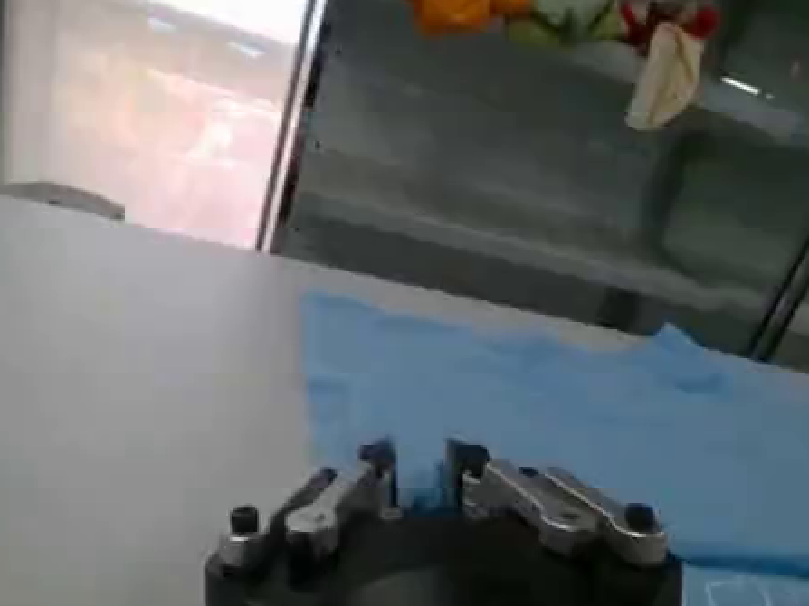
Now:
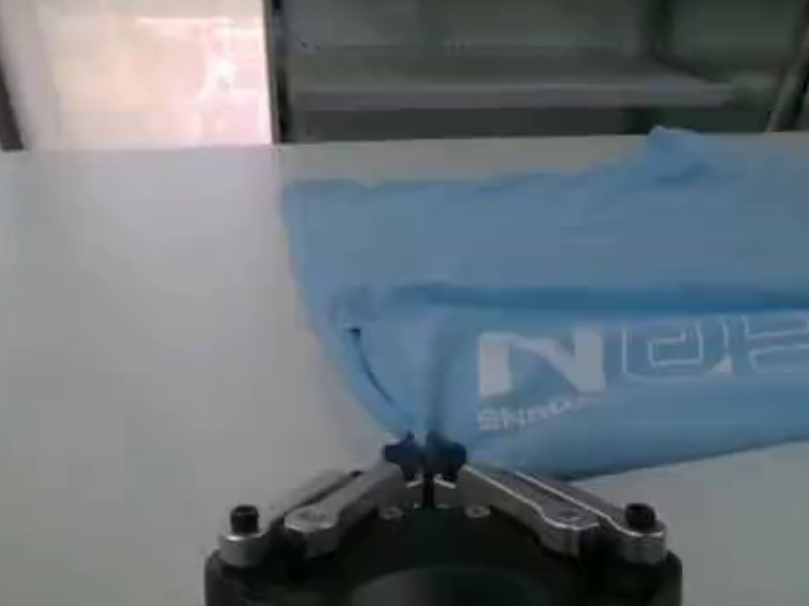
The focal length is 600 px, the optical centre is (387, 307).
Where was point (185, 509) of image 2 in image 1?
out of view
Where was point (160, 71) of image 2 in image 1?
[162, 126]
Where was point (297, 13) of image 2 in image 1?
[321, 115]
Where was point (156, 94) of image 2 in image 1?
[151, 147]
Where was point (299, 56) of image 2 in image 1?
[310, 153]
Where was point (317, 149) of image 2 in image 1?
[325, 272]
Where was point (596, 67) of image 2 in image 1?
[595, 243]
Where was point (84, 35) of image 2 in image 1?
[96, 70]
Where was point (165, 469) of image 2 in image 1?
out of view
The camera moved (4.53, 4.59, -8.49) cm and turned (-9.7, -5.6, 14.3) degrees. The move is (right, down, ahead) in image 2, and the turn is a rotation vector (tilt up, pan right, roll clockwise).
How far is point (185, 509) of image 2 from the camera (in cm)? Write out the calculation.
Same point in image 1: out of view, so can't triangulate
Depth by eye ≈ 20.2 cm
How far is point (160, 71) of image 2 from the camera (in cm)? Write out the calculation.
Same point in image 1: (162, 126)
Lens distortion: small
Without the rotation = (162, 126) rotated by (9.7, 5.6, -14.3) degrees = (164, 75)
Parallax in x = 164 − 160 = 4 px, too small to triangulate
Depth by eye ≈ 152.0 cm
